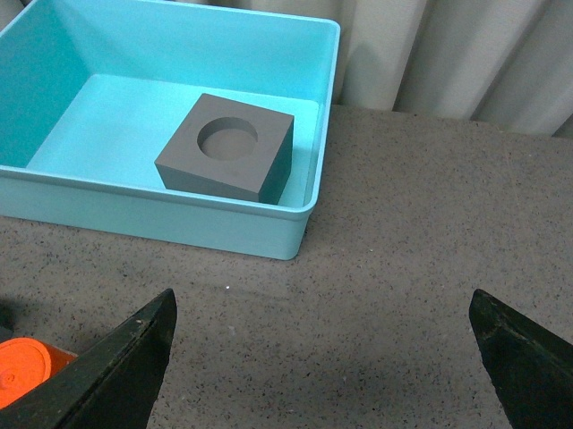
Need depth of the surface at (243, 339) from the camera.
29.0cm

How far is the surface at (338, 213) to the surface at (243, 339)?
15.2cm

What's the distance to the surface at (398, 132) from the camera position?
42.1cm

What depth would a depth sensor at the camera report for the surface at (399, 250)?
33.8cm

What depth does the camera see the surface at (71, 134) at?
40.0cm

Checking: how far is the surface at (42, 306) from my camera right now?
29.9cm

what is distance of the surface at (355, 330) to the camera
29.7cm

The surface at (338, 213) is how far from the camera?
35.7cm

